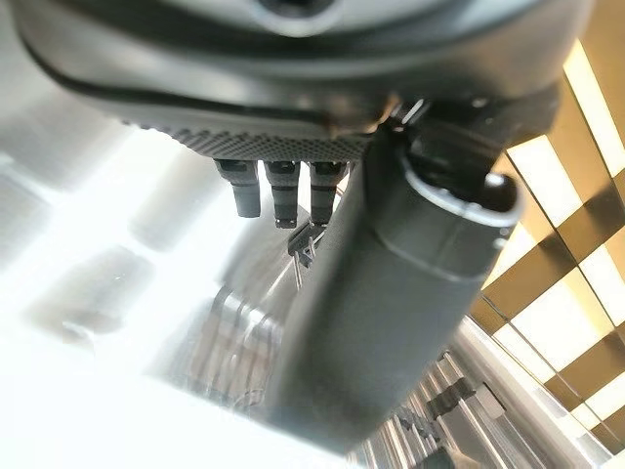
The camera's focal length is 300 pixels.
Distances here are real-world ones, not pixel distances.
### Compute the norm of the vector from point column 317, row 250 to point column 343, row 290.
1.8 centimeters

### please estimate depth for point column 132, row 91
5.0 centimeters

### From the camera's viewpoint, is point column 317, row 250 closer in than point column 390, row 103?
no

